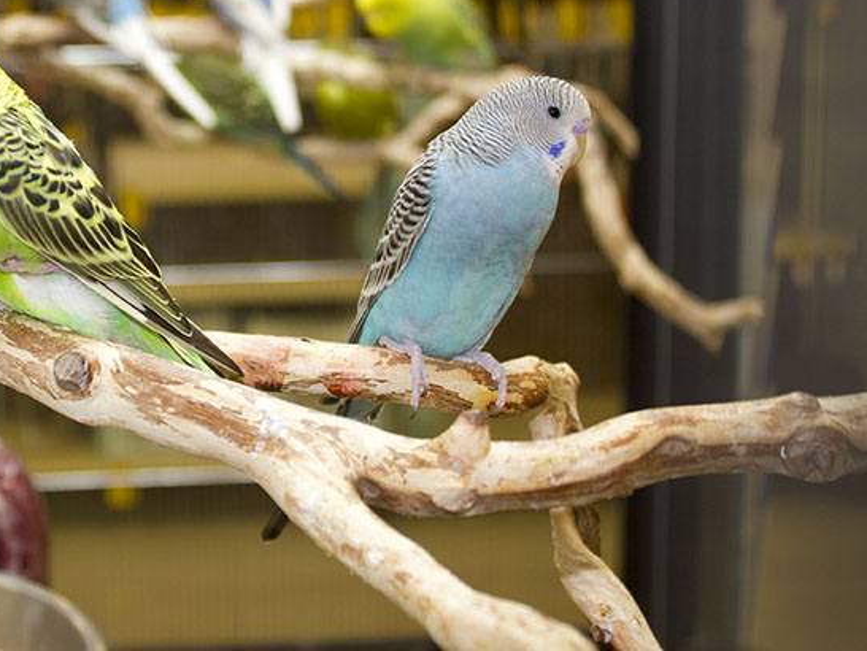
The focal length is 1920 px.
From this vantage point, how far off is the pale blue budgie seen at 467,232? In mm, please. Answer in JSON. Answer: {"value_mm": 577}
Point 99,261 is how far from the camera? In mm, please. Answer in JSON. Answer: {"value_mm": 612}
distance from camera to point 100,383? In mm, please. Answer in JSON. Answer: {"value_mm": 606}
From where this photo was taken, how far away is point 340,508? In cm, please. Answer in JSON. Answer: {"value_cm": 56.3}
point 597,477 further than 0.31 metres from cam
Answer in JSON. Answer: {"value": true}
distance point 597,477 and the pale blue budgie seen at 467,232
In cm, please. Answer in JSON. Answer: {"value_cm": 8.1}
